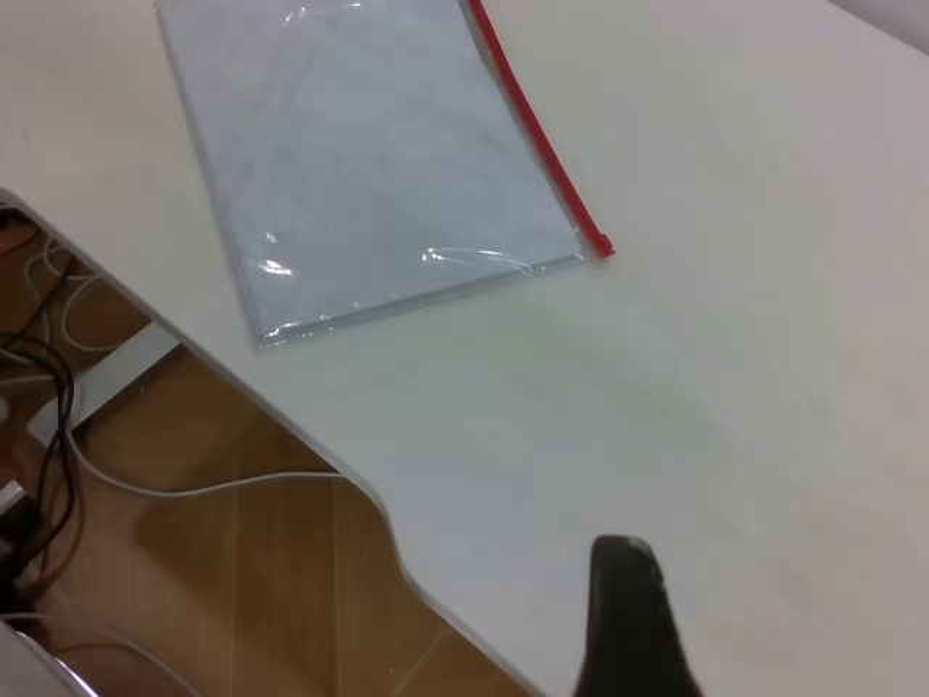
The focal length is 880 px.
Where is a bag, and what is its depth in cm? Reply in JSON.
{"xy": [362, 160], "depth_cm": 61.7}
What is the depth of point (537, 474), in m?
0.505
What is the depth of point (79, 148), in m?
0.607
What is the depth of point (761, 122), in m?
0.663
